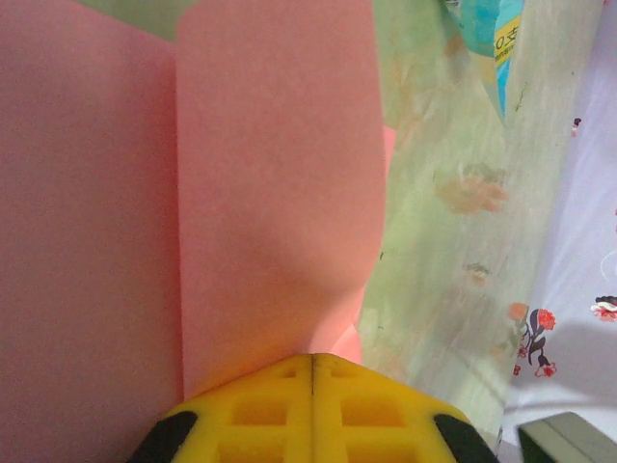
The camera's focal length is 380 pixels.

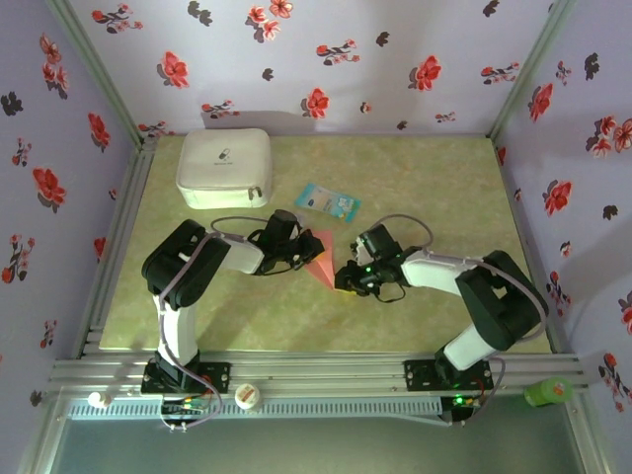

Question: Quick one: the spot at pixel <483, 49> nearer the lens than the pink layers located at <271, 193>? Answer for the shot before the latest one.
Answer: Nope

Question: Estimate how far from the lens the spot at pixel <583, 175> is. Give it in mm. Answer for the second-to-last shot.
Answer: Roughly 544 mm

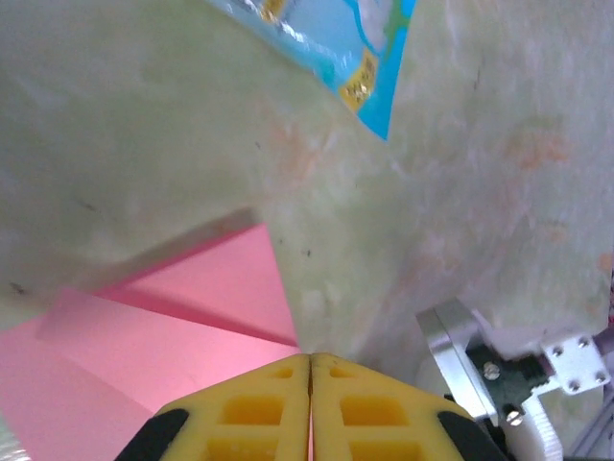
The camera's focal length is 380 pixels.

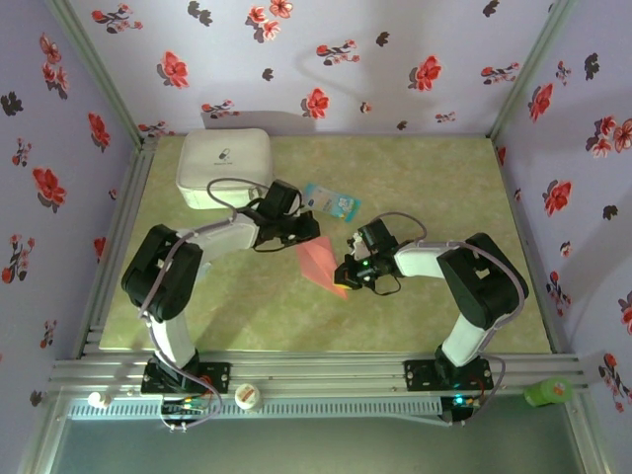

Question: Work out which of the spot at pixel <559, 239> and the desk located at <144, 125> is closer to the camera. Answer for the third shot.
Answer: The desk located at <144, 125>

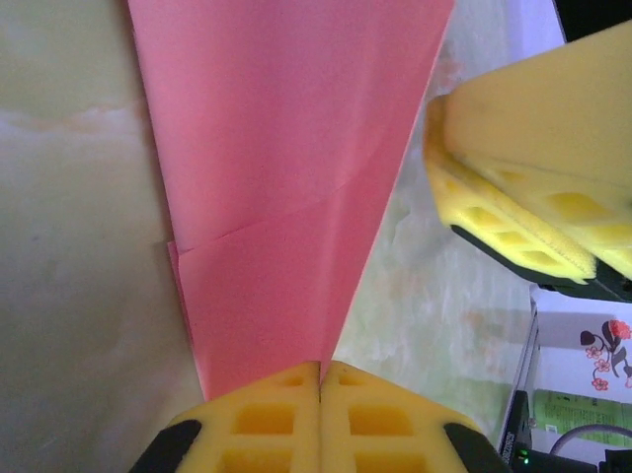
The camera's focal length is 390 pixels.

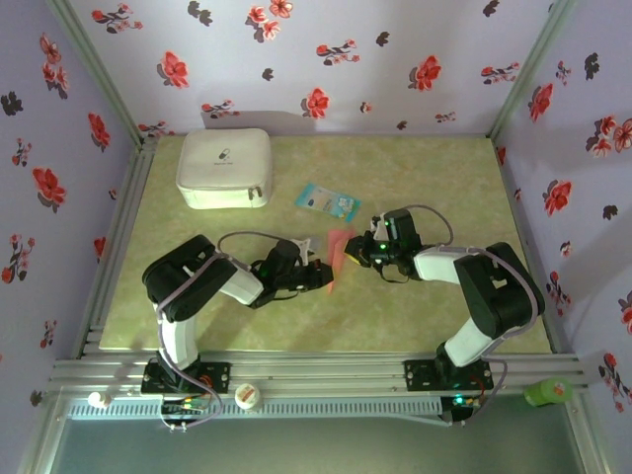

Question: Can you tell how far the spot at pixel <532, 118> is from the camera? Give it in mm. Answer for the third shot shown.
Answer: Roughly 313 mm

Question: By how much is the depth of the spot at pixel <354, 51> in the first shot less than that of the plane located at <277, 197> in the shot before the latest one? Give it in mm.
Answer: 20 mm

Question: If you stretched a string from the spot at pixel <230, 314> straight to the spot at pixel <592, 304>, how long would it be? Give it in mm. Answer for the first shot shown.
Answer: Roughly 635 mm

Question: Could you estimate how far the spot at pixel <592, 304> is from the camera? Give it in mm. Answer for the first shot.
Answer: Roughly 537 mm

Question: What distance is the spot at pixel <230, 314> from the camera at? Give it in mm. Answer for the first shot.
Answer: Roughly 70 mm

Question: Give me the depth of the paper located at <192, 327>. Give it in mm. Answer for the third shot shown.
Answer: Roughly 143 mm

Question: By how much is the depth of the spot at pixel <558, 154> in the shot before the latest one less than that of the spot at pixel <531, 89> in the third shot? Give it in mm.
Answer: 236 mm

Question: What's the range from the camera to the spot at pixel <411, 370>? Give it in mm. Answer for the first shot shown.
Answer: Roughly 172 mm

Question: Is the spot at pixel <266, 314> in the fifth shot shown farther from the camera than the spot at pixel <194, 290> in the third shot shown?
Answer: Nope

